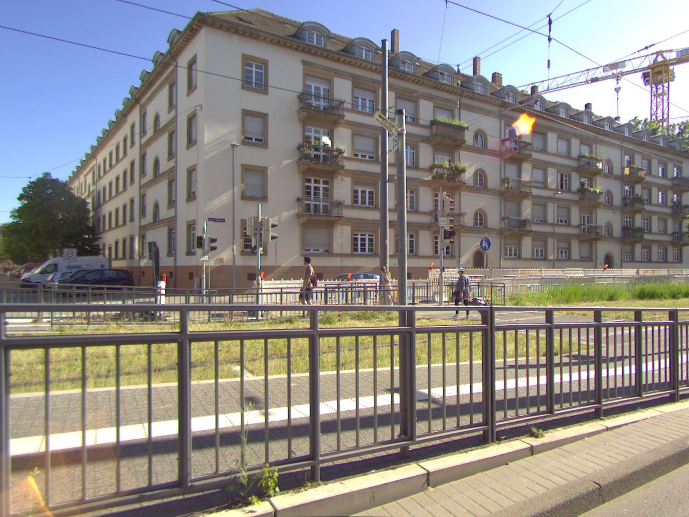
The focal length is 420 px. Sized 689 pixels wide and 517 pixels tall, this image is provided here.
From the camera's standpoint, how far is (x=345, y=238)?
1125 inches

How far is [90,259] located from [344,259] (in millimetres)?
21266

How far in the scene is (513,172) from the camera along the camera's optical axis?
123 feet

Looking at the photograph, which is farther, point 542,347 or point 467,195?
point 467,195

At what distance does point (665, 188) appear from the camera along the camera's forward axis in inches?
1988

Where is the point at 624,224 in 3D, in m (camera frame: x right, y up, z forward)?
(29.67, 3.46, 44.75)

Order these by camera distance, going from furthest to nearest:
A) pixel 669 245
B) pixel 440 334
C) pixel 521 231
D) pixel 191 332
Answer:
pixel 669 245, pixel 521 231, pixel 191 332, pixel 440 334

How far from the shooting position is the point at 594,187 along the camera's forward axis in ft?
137

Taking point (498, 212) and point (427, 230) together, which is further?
point (498, 212)

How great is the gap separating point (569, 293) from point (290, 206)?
1622 centimetres

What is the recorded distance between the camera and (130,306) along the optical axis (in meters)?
11.8

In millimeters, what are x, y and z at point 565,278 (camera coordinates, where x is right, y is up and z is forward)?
(11677, -1015, 22340)

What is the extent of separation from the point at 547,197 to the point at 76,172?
64.6 m

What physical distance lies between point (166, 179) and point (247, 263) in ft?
30.7

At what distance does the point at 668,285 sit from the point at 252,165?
2432cm

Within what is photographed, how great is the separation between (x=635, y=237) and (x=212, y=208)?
45098mm

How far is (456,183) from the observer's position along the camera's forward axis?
109ft

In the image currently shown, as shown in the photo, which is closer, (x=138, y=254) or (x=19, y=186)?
(x=138, y=254)

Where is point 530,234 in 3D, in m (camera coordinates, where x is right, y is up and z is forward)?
(16.82, 2.06, 38.19)

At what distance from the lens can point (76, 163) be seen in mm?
66140

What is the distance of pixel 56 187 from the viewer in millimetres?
48184

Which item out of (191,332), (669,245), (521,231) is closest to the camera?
(191,332)

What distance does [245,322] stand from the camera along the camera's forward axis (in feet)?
36.0
